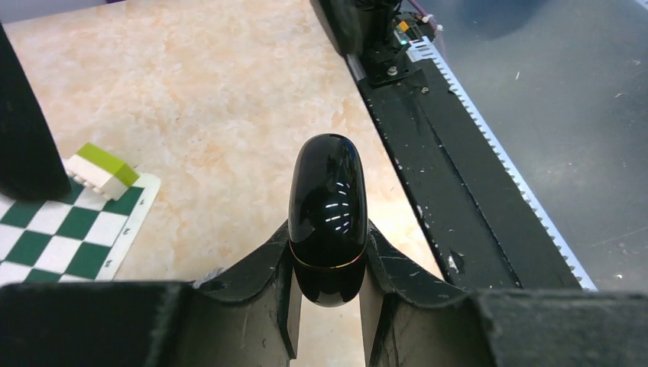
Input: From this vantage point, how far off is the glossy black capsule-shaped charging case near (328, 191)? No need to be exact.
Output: The camera is 9 cm from the glossy black capsule-shaped charging case near (328, 191).
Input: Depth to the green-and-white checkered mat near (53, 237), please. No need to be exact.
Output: The green-and-white checkered mat near (53, 237) sits about 36 cm away.
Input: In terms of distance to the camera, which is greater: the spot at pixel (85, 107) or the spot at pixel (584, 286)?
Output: The spot at pixel (85, 107) lies farther out.
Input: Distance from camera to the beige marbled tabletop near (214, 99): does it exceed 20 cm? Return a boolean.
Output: True
